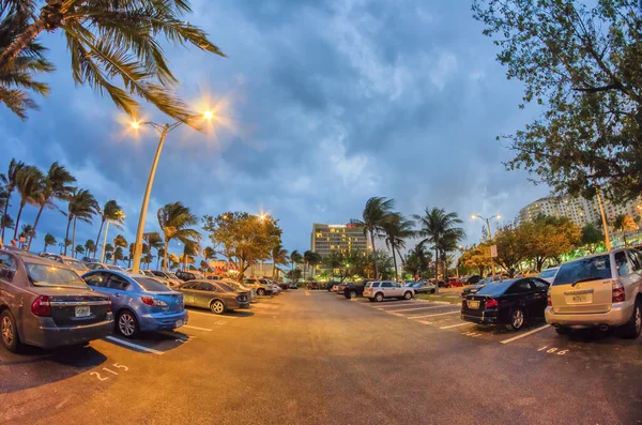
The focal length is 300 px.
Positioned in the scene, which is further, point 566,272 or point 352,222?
point 352,222

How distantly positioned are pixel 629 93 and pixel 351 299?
24893 mm

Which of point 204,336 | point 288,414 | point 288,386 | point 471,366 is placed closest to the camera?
point 288,414

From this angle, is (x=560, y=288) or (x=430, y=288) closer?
(x=560, y=288)

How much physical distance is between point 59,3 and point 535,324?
46.7 feet

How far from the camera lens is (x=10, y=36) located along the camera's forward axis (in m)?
7.09

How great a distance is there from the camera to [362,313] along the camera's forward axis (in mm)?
15633

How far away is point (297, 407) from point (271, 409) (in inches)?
13.5

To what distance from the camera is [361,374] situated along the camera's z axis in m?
5.30

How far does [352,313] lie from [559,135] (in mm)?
11570

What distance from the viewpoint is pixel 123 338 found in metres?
7.09

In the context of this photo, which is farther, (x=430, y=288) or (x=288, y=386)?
(x=430, y=288)

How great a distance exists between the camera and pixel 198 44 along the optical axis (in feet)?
20.1

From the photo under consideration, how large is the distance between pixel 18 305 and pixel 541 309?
13.4 m

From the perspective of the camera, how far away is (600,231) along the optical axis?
5816 cm

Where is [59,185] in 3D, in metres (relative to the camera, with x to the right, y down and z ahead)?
(-28.98, -2.96, 33.25)

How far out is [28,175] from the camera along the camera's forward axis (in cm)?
2848

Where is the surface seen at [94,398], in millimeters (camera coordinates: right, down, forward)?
(-2938, 2417, 3896)

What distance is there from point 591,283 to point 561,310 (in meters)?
0.90

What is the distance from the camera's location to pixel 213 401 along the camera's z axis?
3945 mm

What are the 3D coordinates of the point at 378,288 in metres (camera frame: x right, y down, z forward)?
(4.75, 6.31, 24.92)

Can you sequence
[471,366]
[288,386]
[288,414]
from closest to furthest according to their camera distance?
[288,414] → [288,386] → [471,366]

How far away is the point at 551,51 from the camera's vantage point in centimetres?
941
